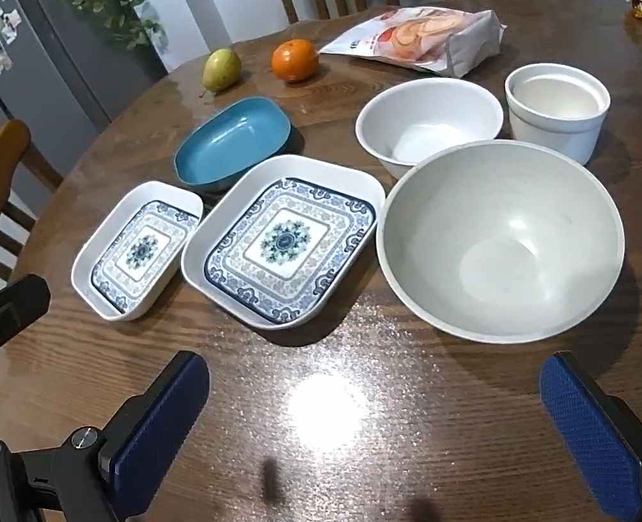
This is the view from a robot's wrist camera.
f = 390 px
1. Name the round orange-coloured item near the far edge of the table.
An orange or similar citrus fruit
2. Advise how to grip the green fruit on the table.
Gently, to avoid bruising it
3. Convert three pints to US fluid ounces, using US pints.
48 US fluid ounces
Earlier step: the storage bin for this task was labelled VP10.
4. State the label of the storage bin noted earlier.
The storage bin was labelled VP10.
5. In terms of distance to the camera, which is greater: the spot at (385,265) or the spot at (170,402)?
the spot at (385,265)
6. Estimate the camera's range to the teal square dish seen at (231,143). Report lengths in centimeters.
around 42.9 centimetres
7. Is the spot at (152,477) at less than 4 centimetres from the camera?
no
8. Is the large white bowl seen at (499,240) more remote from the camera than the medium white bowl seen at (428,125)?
no
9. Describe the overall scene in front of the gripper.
A dark wooden table holds several dishes and bowls, including two white rectangular dishes with blue patterned bases. Two pieces of fruit and a printed bag sit toward the far side. Dark gripper parts with blue pads show at the lower edges of the view.
